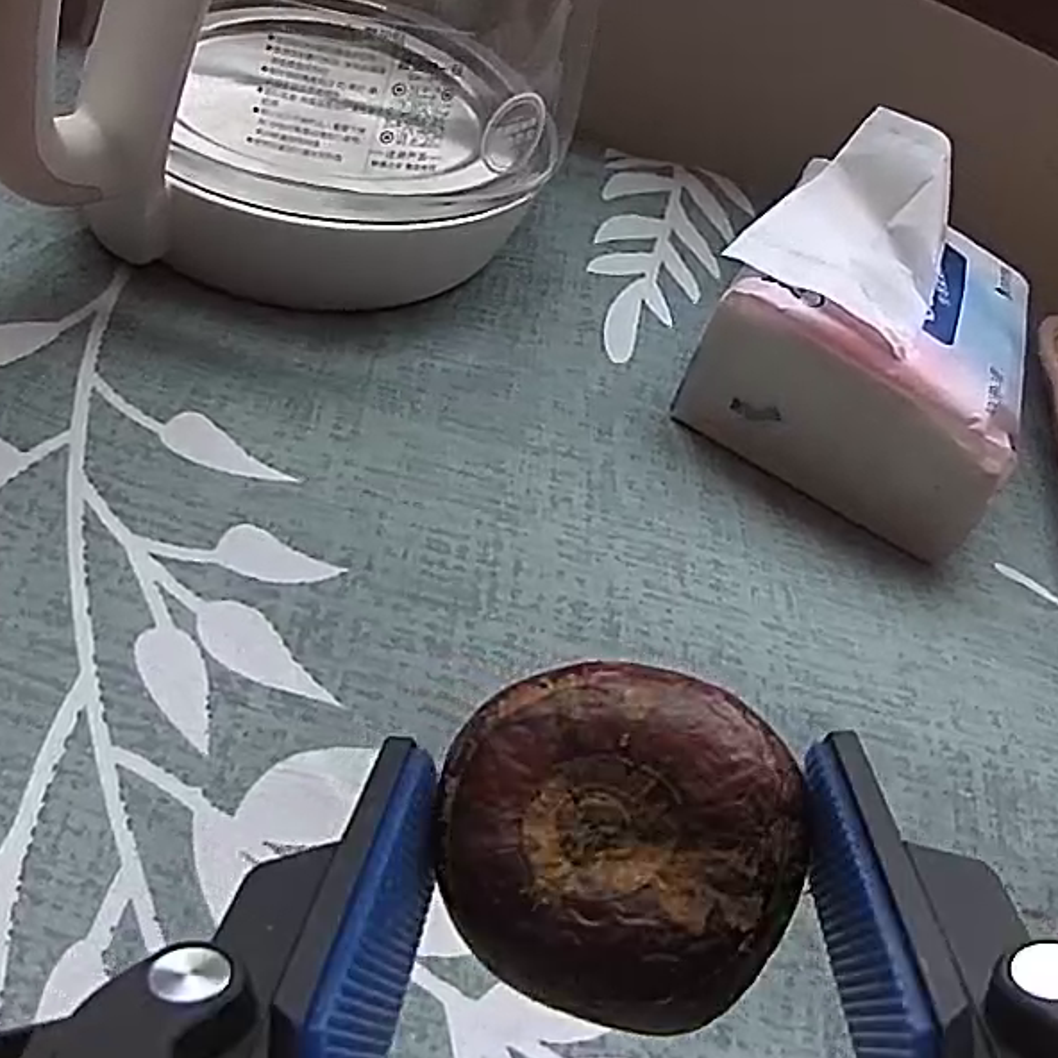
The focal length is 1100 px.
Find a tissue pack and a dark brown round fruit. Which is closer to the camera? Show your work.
Tissue pack: pixel (883, 428), depth ~ 28.8 cm
Dark brown round fruit: pixel (626, 848), depth ~ 10.8 cm
Compare the depths: 10.8 < 28.8
Closer: dark brown round fruit
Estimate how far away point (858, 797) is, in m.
0.10
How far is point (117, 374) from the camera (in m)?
0.24
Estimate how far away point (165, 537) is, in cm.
20.9
